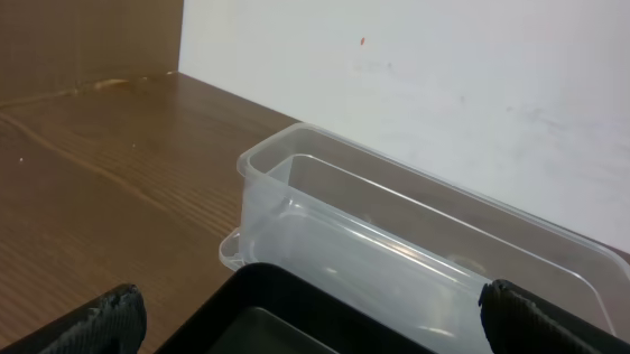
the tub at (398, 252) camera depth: 254 millimeters
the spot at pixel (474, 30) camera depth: 508 millimeters
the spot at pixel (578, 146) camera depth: 512 millimeters
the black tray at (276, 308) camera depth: 294 millimeters
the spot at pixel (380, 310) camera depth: 285 millimeters
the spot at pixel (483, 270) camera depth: 364 millimeters
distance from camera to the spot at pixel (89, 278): 282 millimeters
